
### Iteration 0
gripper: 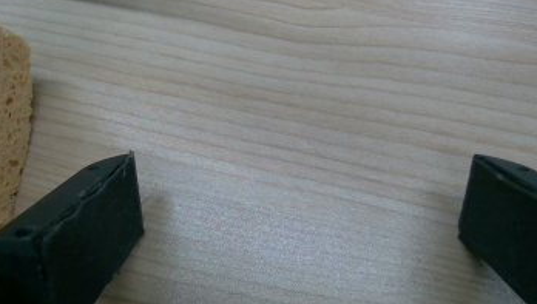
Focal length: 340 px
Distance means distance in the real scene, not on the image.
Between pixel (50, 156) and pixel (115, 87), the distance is 3 cm.
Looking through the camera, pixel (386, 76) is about 12 cm away.
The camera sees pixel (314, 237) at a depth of 10 cm.
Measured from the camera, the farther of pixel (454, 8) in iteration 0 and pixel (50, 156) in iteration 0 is pixel (454, 8) in iteration 0.
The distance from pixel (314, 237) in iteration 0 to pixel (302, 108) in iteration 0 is 4 cm.

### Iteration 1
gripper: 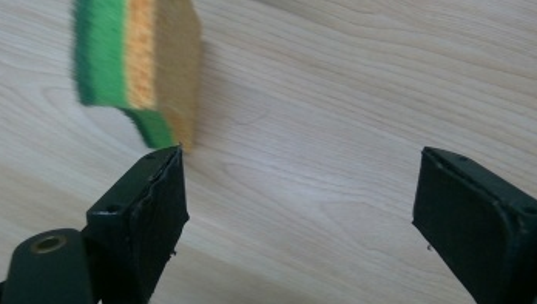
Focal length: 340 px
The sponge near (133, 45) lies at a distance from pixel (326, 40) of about 14 cm.

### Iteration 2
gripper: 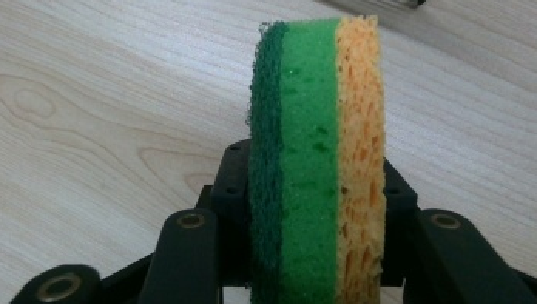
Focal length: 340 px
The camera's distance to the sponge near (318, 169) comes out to 6 cm.
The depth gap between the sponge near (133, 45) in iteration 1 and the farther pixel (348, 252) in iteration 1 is 8 cm.
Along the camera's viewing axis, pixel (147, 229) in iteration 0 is 10 cm out.
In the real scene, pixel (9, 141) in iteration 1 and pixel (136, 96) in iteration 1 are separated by 14 cm, point to point.
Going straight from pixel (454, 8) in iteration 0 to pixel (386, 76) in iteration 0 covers 5 cm.
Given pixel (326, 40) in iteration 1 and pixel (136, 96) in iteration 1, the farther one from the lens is pixel (326, 40) in iteration 1.
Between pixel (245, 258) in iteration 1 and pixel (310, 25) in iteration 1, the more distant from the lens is pixel (310, 25) in iteration 1.
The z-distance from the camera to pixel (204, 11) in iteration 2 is 17 cm.
